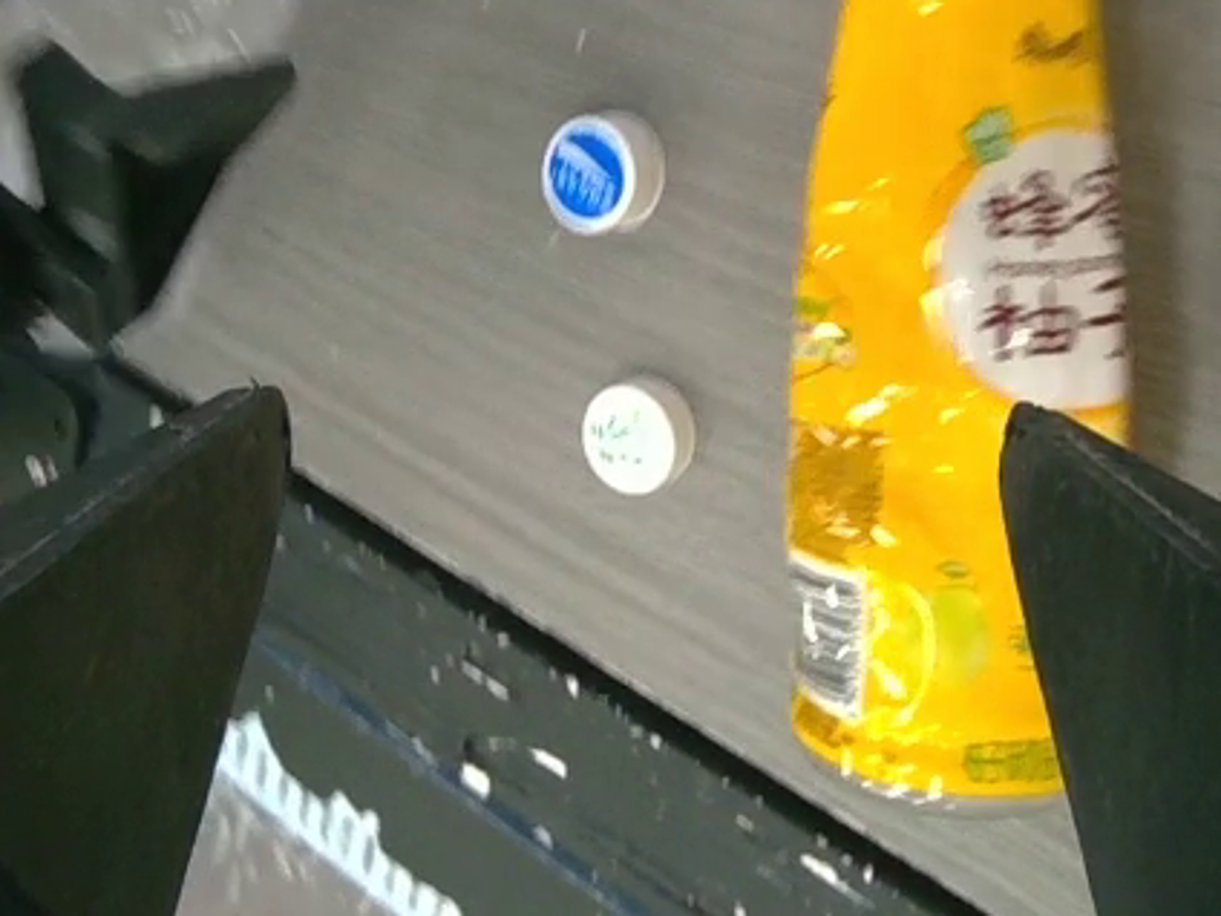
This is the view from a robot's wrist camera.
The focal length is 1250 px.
Query: Reply with right or left: which side of the yellow bottle is the white cap located at (640, 424) on in the image?
Result: Left.
Query: Quick one: the white cap located at (640, 424) wider than 10mm?
Result: Yes.
Query: Picture-wise, does getting the yellow bottle to the white cap located at (640, 424) require moving it down or up?
Result: Down.
